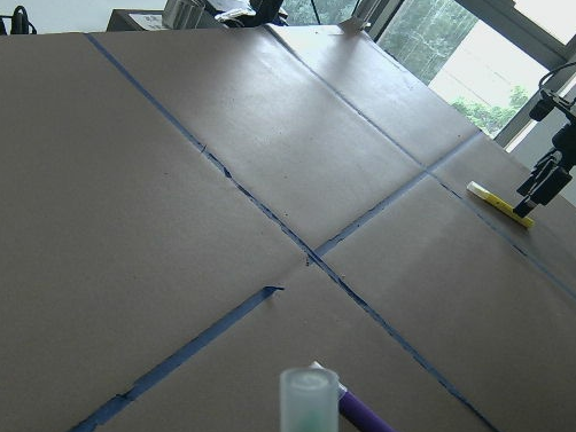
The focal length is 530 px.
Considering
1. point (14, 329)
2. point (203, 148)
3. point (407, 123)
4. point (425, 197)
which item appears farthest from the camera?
point (407, 123)

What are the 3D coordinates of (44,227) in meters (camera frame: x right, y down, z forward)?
(-0.196, 0.009, 0.423)

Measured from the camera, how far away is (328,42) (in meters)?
1.129

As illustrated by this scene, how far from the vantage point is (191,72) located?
2.400 feet

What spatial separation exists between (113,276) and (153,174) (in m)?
0.147

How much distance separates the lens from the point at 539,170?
2.966 ft

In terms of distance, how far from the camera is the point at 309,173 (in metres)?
0.696

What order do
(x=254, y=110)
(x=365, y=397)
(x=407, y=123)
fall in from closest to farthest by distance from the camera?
(x=365, y=397)
(x=254, y=110)
(x=407, y=123)

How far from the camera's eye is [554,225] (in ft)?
3.361

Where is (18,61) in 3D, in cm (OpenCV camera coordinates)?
(-28.5, -16.4, 55.8)

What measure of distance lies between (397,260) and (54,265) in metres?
0.400

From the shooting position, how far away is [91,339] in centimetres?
37.5

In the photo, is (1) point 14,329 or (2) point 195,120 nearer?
(1) point 14,329

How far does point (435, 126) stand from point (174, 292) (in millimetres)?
791

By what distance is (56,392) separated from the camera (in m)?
0.337

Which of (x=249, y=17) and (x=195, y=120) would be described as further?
(x=249, y=17)

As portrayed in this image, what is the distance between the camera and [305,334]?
0.487m

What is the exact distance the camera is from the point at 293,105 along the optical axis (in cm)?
82.0

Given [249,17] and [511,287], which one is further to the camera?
[249,17]

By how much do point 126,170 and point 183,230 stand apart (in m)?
0.087

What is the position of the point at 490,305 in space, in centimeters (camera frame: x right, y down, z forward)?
(25.9, 11.5, 69.0)

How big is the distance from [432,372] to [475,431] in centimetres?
6.5

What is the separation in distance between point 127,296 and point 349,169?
16.84 inches
